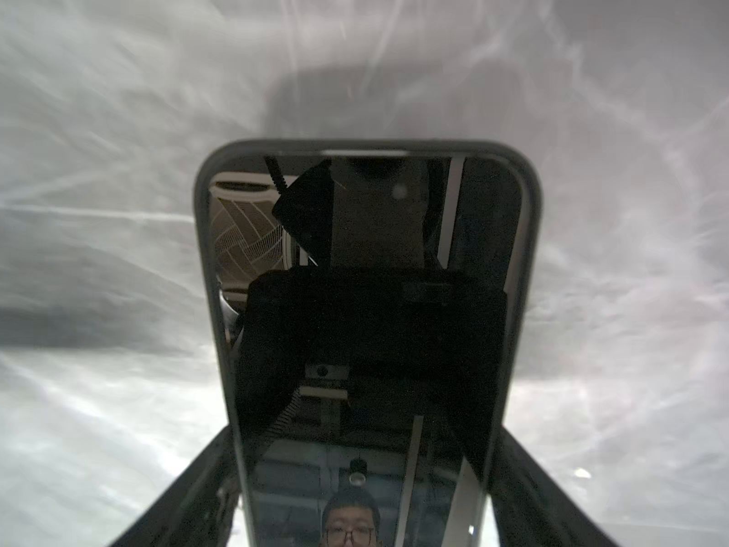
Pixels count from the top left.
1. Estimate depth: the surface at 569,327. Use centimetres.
Its depth is about 11.1 centimetres.
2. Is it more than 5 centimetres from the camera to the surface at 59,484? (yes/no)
Yes.
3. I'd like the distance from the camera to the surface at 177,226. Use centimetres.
Roughly 9.6 centimetres from the viewpoint.
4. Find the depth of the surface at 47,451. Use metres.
0.121 metres.
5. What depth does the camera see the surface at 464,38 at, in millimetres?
Its depth is about 83 millimetres.
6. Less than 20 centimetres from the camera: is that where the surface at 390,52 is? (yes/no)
Yes.
